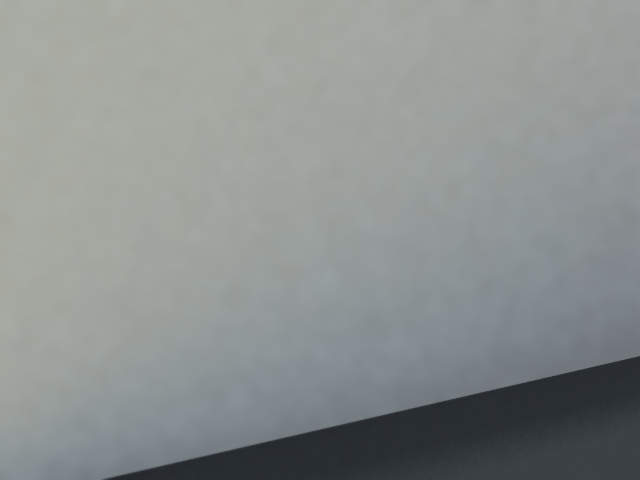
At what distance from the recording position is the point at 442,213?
1.252 ft

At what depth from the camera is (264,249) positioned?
33.9cm

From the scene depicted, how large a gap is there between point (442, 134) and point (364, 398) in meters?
0.06

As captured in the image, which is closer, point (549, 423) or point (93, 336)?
point (93, 336)

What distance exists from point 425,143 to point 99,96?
98mm

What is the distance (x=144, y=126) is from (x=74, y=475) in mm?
68

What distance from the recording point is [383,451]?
34.5cm

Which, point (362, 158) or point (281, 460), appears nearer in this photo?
point (281, 460)

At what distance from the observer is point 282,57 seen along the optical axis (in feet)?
1.10

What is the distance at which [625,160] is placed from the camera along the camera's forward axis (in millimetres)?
437

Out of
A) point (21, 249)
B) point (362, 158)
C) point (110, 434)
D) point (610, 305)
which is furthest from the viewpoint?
point (610, 305)

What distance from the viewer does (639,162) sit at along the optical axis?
443 millimetres

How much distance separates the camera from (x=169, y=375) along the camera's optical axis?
1.062ft

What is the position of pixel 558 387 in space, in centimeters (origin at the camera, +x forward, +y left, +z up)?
(41.4, -6.1, -3.8)

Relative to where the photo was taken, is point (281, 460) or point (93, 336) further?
point (281, 460)

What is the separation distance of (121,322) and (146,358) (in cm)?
1.0

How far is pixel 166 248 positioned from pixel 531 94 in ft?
0.40

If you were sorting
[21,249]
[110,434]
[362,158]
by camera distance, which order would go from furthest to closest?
1. [362,158]
2. [110,434]
3. [21,249]

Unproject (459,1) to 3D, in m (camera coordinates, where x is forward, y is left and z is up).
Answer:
(0.375, -0.032, 0.055)

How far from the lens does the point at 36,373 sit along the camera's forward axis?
0.980 ft

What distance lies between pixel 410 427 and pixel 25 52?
132 millimetres

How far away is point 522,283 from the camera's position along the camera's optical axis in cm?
41.0

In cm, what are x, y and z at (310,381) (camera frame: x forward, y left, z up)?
(35.5, 0.2, -3.1)
